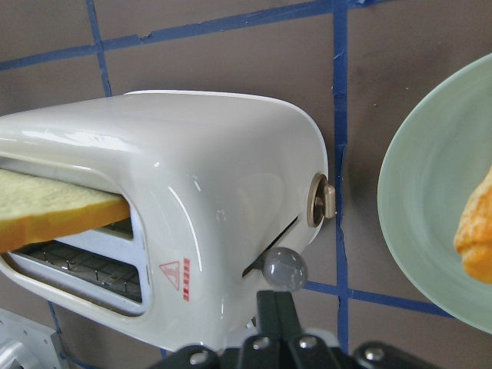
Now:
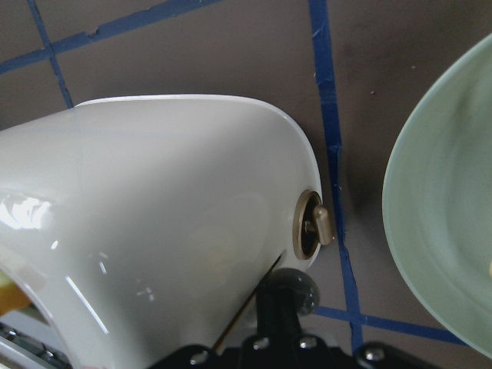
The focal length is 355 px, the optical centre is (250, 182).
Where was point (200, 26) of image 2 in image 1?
[242, 41]
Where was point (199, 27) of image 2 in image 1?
[242, 42]
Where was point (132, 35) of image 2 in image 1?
[181, 42]
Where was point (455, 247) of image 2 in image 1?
[429, 228]
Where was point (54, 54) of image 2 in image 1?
[103, 51]
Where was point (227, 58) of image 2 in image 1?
[262, 69]
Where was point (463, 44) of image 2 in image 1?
[444, 75]
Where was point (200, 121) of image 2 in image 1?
[248, 110]
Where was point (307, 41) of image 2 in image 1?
[329, 61]
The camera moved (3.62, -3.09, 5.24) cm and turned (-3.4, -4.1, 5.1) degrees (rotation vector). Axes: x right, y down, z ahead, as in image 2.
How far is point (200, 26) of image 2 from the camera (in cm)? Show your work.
In image 1: (242, 41)
Lens distortion: small
Without the rotation = (242, 41) rotated by (3.4, 4.1, -5.1) degrees = (254, 16)
Disparity in x = 254 - 200 = 54 px
Pixels from centre = 254 - 250 = 4 px
Depth = (focal length · move right - pixels from centre · move ahead) / disparity = (355 · 3.62 - 4 · 5.24) / 54 = (1285.1 - 20.96) / 54 = 1264.14 / 54 = 23.4 cm
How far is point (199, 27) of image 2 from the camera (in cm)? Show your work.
In image 1: (242, 42)
Lens distortion: small
Without the rotation = (242, 42) rotated by (3.4, 4.1, -5.1) degrees = (254, 17)
Disparity in x = 254 - 199 = 55 px
Pixels from centre = 254 - 250 = 4 px
Depth = (focal length · move right - pixels from centre · move ahead) / disparity = (355 · 3.62 - 4 · 5.24) / 55 = (1285.1 - 20.96) / 55 = 1264.14 / 55 = 23.0 cm
